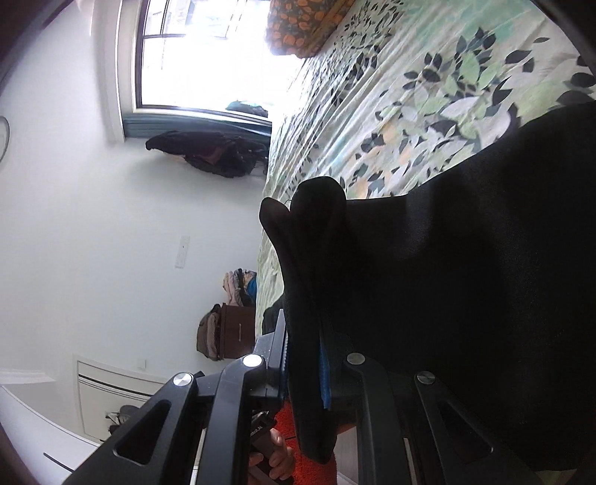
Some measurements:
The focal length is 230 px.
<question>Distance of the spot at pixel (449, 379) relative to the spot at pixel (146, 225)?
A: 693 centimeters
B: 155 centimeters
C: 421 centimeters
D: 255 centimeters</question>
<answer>D</answer>
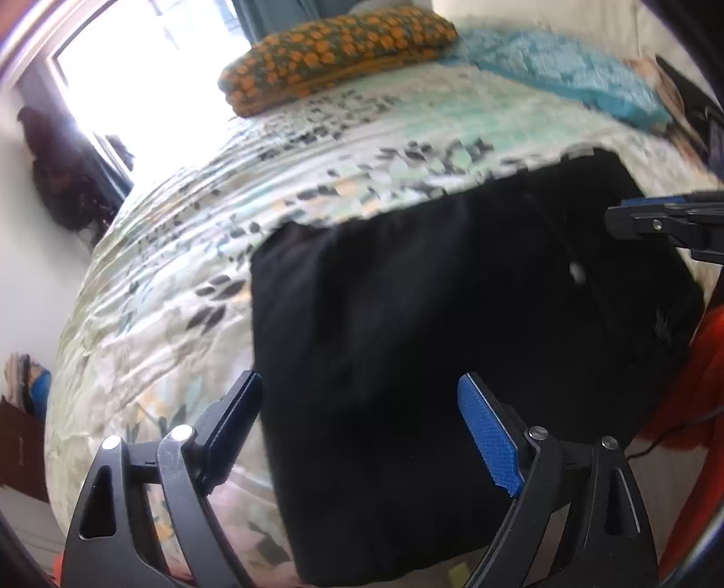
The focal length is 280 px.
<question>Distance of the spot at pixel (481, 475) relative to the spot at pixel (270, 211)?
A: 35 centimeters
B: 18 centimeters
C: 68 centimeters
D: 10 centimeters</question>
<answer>A</answer>
